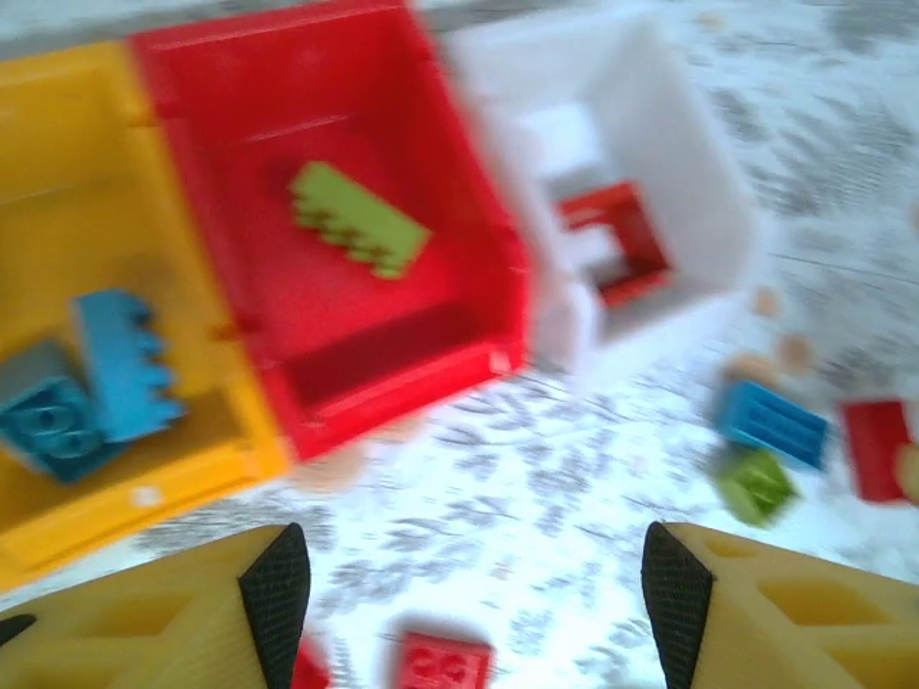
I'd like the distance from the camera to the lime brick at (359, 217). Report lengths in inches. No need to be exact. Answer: 11 inches
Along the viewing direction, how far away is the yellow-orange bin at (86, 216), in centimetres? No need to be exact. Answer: 27 centimetres
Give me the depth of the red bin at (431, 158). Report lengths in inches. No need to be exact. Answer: 11 inches
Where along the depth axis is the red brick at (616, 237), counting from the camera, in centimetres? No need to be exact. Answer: 34 centimetres
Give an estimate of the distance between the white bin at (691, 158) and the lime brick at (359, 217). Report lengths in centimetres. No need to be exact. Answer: 18 centimetres
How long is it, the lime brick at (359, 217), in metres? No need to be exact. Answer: 0.07 metres
